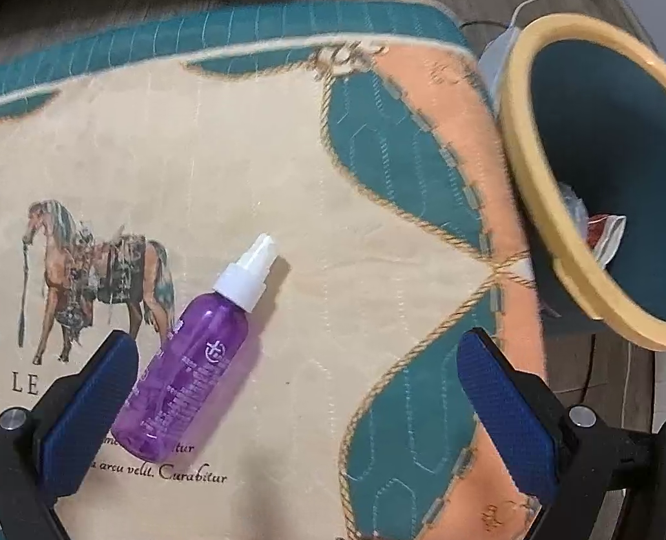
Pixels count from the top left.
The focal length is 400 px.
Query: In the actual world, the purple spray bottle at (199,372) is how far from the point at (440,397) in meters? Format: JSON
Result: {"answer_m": 0.115}
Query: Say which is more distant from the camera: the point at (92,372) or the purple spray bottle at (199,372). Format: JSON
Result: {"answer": "purple spray bottle at (199,372)"}
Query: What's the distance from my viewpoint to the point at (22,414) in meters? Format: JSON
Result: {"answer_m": 0.062}
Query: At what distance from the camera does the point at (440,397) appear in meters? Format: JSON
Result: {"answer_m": 0.185}
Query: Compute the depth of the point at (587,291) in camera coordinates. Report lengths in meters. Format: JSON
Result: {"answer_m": 0.177}
